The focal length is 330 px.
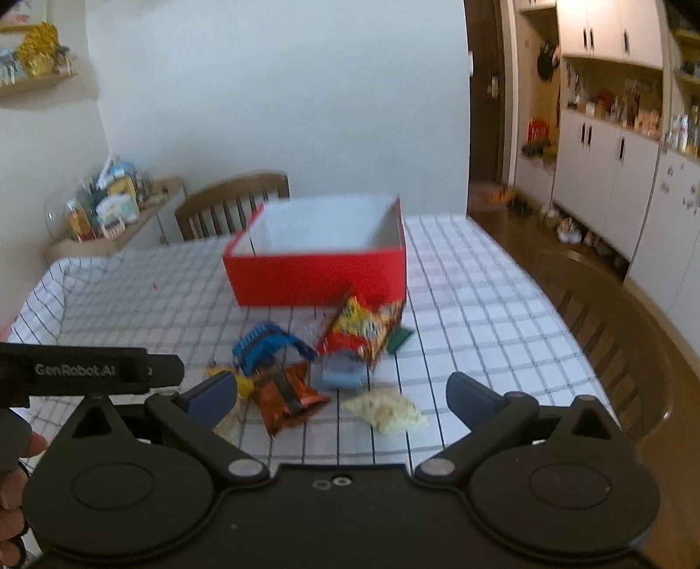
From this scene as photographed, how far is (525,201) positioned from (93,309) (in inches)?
117.17

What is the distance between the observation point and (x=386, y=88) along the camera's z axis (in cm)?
111.1

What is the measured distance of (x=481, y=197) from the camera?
2.73 metres

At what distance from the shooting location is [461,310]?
1.610ft

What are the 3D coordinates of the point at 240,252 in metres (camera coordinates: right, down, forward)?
(-0.179, -0.078, 0.540)

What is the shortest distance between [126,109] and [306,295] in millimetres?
1323

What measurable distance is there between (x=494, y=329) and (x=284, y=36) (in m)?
1.26

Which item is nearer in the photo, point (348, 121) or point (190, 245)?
point (190, 245)

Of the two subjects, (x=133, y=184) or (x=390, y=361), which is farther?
(x=133, y=184)

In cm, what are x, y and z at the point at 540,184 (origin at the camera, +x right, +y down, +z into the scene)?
(172.4, -100.4, 236.9)

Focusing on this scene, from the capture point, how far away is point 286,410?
1.071 feet

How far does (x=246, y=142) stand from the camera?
1.21 meters

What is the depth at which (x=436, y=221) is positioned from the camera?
742mm

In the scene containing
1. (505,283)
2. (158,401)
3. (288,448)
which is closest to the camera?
(158,401)

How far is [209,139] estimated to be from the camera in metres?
1.18

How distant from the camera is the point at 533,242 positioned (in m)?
2.12

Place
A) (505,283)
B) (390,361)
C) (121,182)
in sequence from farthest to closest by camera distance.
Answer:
(121,182)
(505,283)
(390,361)

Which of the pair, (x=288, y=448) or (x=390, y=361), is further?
(x=390, y=361)

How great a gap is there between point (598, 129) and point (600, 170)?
293 millimetres

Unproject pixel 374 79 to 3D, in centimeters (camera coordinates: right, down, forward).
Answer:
(12.1, -87.0, 108.6)

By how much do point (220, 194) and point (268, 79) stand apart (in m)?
0.51

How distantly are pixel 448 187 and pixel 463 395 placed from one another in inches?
57.71

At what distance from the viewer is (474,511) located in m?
0.04
